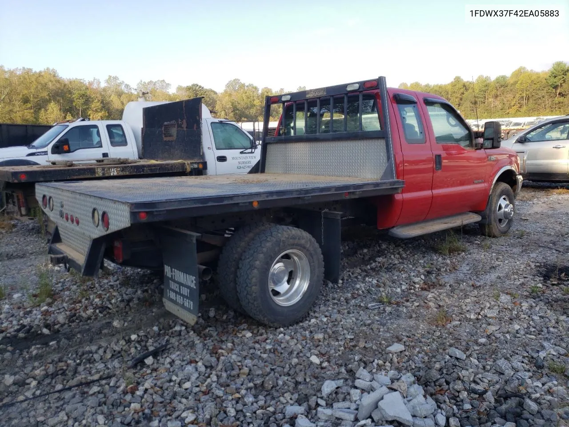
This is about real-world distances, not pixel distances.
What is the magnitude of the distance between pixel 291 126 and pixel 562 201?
714cm

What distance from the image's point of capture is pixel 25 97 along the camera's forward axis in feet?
107

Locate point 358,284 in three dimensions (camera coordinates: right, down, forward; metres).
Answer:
(0.80, 0.78, 4.97)

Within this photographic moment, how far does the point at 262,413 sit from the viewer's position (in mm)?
2758

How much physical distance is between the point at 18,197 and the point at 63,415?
16.0 ft

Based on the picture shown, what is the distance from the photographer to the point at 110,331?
3871mm

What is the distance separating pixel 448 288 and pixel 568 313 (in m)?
1.10

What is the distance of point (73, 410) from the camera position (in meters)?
2.79

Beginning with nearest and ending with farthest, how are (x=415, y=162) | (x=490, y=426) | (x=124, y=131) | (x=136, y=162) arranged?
(x=490, y=426) < (x=415, y=162) < (x=136, y=162) < (x=124, y=131)

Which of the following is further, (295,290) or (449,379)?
(295,290)

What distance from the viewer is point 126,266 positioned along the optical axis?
12.4 ft

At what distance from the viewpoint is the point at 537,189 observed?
39.7 ft

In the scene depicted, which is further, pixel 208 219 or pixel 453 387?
pixel 208 219

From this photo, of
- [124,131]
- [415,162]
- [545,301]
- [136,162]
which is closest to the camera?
[545,301]

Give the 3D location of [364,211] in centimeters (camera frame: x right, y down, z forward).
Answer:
(93, -2, 528)

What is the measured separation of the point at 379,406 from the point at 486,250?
424cm

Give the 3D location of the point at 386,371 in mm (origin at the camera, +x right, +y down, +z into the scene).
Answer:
(708, 1091, 3150)

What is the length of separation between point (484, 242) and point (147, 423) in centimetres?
539

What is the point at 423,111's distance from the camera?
221 inches

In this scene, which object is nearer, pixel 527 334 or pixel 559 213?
pixel 527 334

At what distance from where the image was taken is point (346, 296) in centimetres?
463

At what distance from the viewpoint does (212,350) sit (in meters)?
3.50

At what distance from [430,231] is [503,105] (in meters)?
33.1
